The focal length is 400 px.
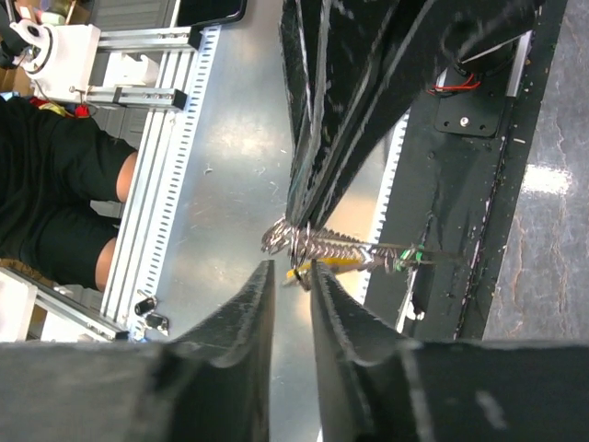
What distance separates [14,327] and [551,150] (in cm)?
95.1

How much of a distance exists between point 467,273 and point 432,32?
1.337 ft

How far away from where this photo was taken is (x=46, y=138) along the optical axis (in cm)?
93.1

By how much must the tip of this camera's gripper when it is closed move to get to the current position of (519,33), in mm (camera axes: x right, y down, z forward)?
(207, -190, 210)

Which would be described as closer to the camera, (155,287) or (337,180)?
(337,180)

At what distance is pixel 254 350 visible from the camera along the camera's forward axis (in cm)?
7.3

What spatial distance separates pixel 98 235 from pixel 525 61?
0.888 metres

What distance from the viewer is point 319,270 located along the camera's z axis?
0.128 metres

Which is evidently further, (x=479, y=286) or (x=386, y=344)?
(x=479, y=286)

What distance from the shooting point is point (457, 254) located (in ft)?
1.496

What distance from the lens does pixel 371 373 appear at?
43mm

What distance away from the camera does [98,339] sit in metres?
0.706

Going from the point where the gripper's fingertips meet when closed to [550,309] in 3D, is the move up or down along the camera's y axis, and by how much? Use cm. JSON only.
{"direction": "down", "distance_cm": 7.5}

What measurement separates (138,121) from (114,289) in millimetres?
1424

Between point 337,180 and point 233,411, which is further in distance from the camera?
point 337,180

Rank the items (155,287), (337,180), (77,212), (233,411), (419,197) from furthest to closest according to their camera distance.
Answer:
1. (77,212)
2. (155,287)
3. (419,197)
4. (337,180)
5. (233,411)

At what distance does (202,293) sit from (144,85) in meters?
0.410

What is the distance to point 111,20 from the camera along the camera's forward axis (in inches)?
83.47

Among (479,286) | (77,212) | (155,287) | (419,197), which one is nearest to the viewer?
(479,286)

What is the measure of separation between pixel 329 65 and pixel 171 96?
2.070 feet

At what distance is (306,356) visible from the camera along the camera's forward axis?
532 millimetres

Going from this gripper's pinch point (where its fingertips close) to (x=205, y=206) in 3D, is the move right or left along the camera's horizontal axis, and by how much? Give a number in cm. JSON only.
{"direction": "left", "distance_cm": 14.2}

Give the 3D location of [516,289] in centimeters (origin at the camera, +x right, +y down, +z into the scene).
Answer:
(24.0, 7.4, 42.4)

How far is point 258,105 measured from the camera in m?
0.613

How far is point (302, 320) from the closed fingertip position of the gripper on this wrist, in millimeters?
409

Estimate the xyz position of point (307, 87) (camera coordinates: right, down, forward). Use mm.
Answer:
(4, -42, 126)

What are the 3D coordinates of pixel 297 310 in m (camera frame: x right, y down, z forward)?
(0.005, 0.123, 0.545)
